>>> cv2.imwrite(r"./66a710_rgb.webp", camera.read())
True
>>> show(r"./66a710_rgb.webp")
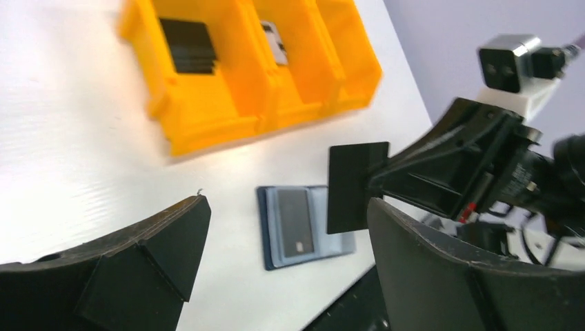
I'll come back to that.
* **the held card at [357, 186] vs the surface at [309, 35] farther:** surface at [309, 35]
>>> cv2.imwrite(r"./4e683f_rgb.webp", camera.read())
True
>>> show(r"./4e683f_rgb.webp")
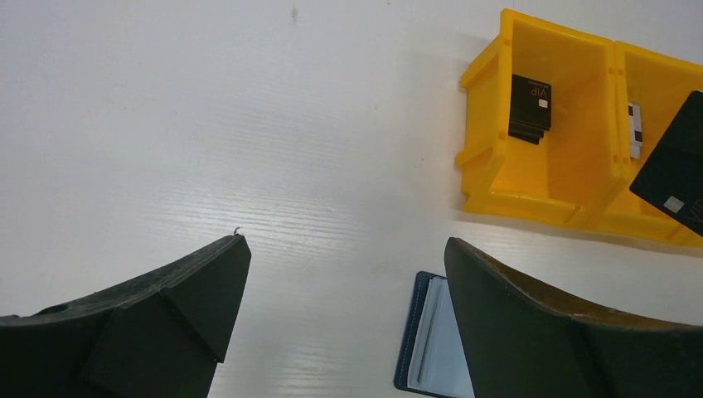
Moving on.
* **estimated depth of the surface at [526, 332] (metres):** 0.076
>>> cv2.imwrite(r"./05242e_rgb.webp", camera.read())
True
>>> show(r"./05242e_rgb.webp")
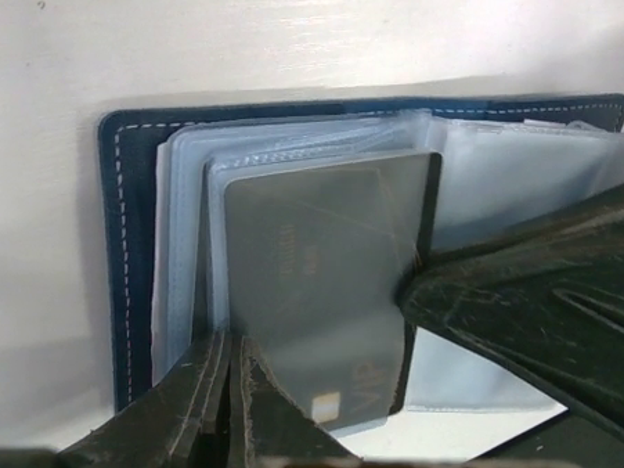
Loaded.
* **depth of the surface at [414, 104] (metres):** 0.166
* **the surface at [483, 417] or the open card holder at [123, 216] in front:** open card holder at [123, 216]
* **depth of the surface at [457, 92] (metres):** 0.175
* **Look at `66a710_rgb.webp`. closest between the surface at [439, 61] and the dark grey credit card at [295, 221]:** dark grey credit card at [295, 221]
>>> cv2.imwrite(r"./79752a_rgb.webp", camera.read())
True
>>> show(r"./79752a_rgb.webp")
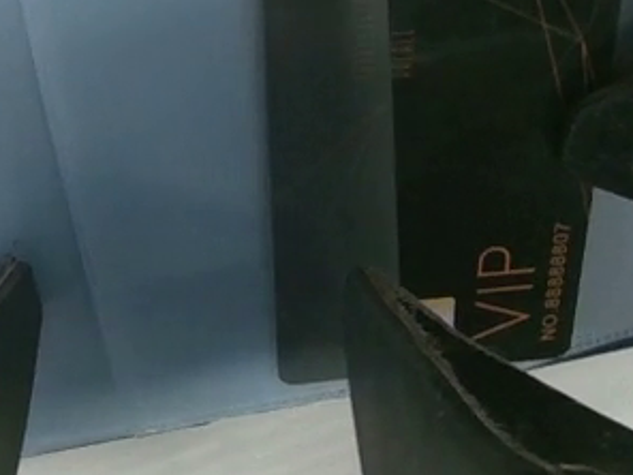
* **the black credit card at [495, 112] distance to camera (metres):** 0.155
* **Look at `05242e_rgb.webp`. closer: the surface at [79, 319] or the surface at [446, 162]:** surface at [79, 319]
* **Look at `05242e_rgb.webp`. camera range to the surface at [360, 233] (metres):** 0.154
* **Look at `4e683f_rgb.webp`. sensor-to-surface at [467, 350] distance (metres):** 0.119
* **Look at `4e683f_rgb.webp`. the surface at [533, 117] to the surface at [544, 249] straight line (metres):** 0.143
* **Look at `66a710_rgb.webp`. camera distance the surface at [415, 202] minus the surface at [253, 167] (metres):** -0.125
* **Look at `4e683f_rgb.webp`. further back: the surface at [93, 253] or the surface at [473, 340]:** surface at [93, 253]
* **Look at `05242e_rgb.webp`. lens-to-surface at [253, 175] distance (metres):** 0.136
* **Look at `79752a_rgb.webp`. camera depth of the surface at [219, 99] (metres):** 0.147
